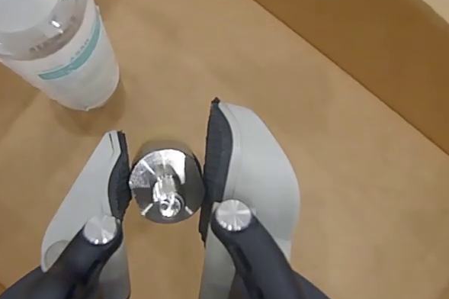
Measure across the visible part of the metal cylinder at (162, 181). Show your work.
Actual span ≈ 2.3 cm
Endpoints: (129, 181), (202, 181)
Span in the image = 202 - 129 = 73 px
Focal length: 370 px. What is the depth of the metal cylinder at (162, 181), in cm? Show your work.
Distance = focal length × actual span / span in the image = 370 × 2.3 / 73 = 11.7 cm
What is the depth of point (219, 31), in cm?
20.0
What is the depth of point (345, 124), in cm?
19.6
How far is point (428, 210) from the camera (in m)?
0.191
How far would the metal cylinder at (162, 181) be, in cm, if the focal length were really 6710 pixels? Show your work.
Distance = focal length × actual span / span in the image = 6710 × 2.3 / 73 = 211.4 cm
